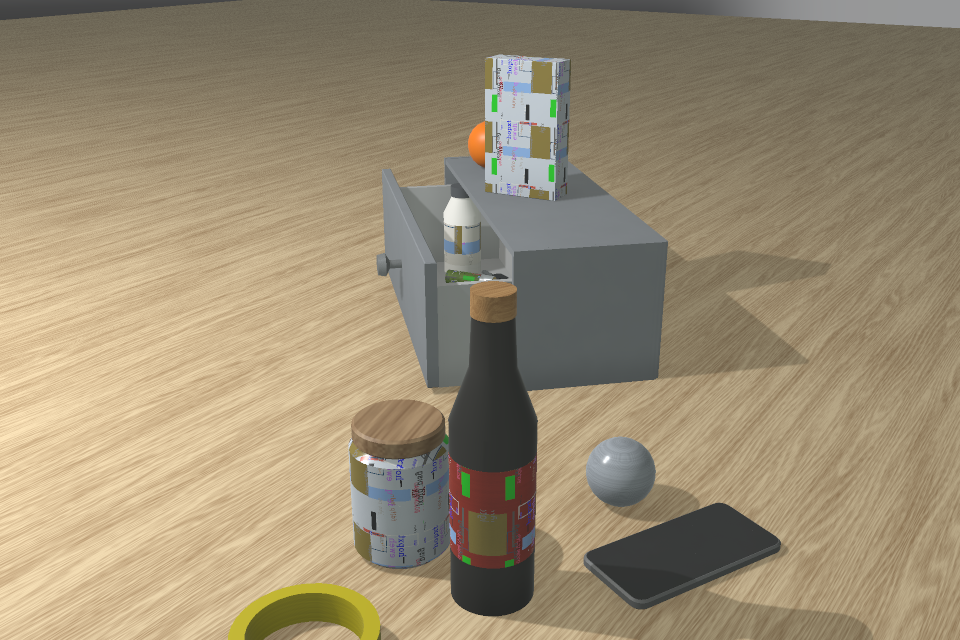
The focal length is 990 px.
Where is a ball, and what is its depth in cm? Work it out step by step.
Pixel: (620, 471)
Edge pixels: (596, 447), (645, 496)
Apparent span = √((645 − 596)² + (496 − 447)²) = 69 px
Real span ≈ 5.5 cm
Depth = focal length × real span ÷ apparent span = 990 × 5.5 ÷ 69 = 78.9 cm
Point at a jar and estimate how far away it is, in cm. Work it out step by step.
Pixel: (399, 483)
Edge pixels: (397, 399), (400, 568)
Apparent span = √((400 − 397)² + (568 − 399)²) = 169 px
Real span ≈ 12.4 cm
Depth = focal length × real span ÷ apparent span = 990 × 12.4 ÷ 169 = 72.6 cm
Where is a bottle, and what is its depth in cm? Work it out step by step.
Pixel: (492, 464)
Edge pixels: (449, 448), (536, 448)
Apparent span = 536 − 449 = 87 px
Real span ≈ 5.7 cm
Depth = focal length × real span ÷ apparent span = 990 × 5.7 ÷ 87 = 64.9 cm
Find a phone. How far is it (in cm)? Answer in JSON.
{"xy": [680, 554], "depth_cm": 73.7}
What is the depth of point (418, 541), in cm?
72.2
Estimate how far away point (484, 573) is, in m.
0.671
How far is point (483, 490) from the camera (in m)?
0.647
